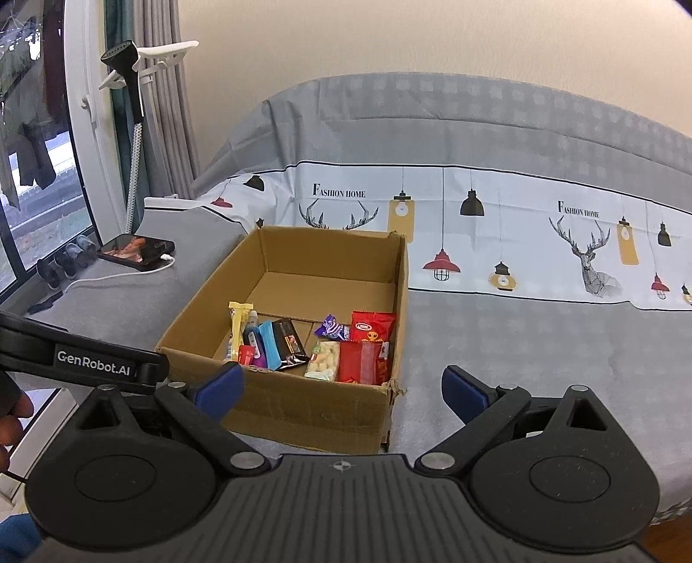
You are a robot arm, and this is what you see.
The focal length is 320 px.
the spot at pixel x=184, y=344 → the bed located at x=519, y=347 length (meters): 0.509
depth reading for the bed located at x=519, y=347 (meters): 0.476
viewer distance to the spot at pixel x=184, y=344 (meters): 0.381
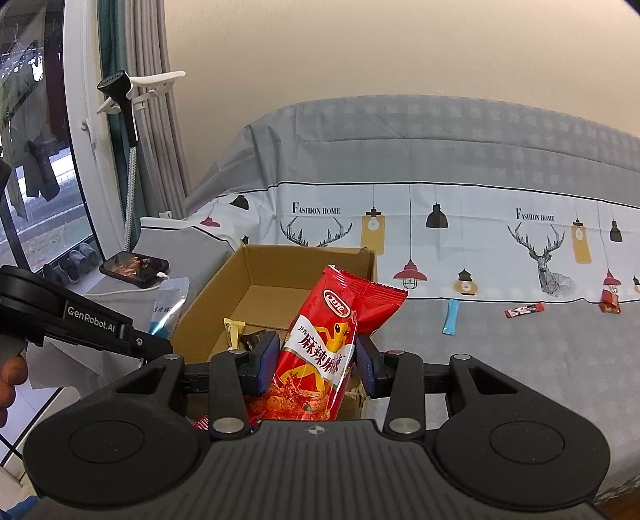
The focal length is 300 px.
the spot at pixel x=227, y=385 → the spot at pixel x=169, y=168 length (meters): 1.185
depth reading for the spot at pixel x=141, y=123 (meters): 0.754
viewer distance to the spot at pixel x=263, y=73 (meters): 0.868
